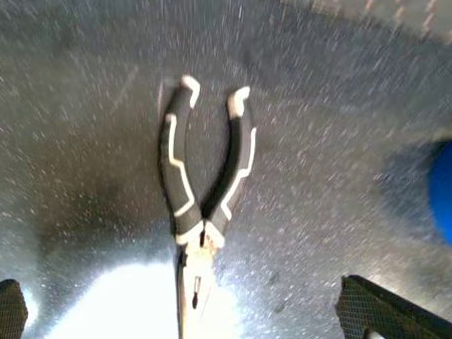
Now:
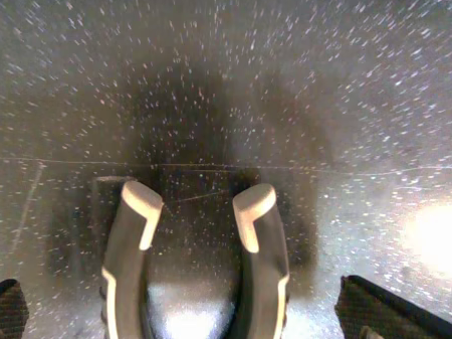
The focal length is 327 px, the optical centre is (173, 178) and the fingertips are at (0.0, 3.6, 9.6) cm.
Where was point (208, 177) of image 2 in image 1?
[215, 89]
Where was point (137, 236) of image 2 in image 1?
[188, 98]
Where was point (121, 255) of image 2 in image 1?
[179, 107]
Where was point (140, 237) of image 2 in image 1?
[189, 100]
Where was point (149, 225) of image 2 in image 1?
[195, 93]
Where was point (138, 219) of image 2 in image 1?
[190, 89]
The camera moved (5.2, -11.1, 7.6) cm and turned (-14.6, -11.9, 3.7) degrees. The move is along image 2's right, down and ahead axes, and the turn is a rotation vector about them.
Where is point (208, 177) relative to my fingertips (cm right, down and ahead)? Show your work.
Same point in image 1: (215, 89)
Lens distortion: small
Corrected for the turn = (215, 89) rotated by (14.6, 11.9, -3.7) degrees = (287, -23)
Disparity in y = -23 - 177 = -200 px
Pixels from centre = -23 - 178 = -201 px
Depth = (focal length * move down - pixels from centre * move ahead) / disparity = (327 * (-11.1) - (-201) * 7.6) / (-200) = (-3629.7 - (-1527.6)) / (-200) = -2102.1 / (-200) = 10.5 cm
Right of the camera = (x - centre x) * depth / focal length = (208 - 173) * 10.5 / 327 = 1.1 cm
Down from the camera = (y - centre y) * depth / focal length = (177 - 178) * 10.5 / 327 = 0.0 cm
From the fingertips = (right, down, depth) - fingertips = (1.1, 0.0, 10.5) - (0.0, 3.6, 9.6) = (1.1, -3.6, 0.9) cm
Would closing now pinch that exact spot? no
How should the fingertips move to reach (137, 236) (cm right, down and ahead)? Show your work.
Same point in image 1: (188, 98)
Lens distortion: small
Corrected for the turn = (188, 98) rotated by (14.6, 11.9, -3.7) degrees = (254, -6)
Disparity in y = -6 - 236 = -242 px
Pixels from centre = -6 - 178 = -184 px
Depth = (focal length * move down - pixels from centre * move ahead) / disparity = (327 * (-11.1) - (-184) * 7.6) / (-242) = (-3629.7 - (-1398.4)) / (-242) = -2231.3 / (-242) = 9.2 cm
Right of the camera = (x - centre x) * depth / focal length = (137 - 173) * 9.2 / 327 = -1.0 cm
Down from the camera = (y - centre y) * depth / focal length = (236 - 178) * 9.2 / 327 = 1.6 cm
From the fingertips = (right, down, depth) - fingertips = (-1.0, 1.6, 9.2) - (0.0, 3.6, 9.6) = (-1.0, -2.0, -0.4) cm
Would closing now pinch that exact spot? no
